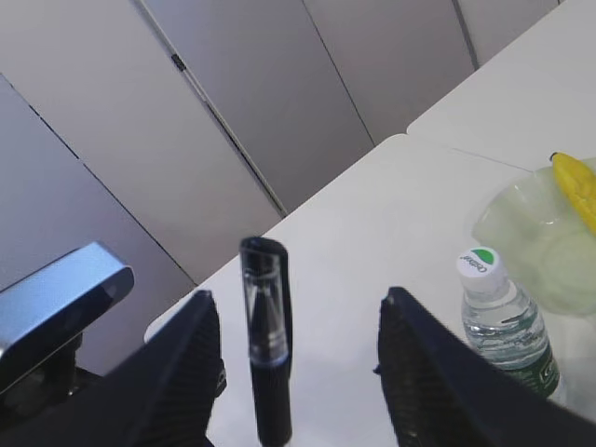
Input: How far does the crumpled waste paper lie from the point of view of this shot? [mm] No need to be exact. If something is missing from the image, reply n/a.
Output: n/a
Input: Find the distance between the plate and the camera. [mm] No need to be exact. If something is missing from the image, reply n/a.
Output: about 548 mm
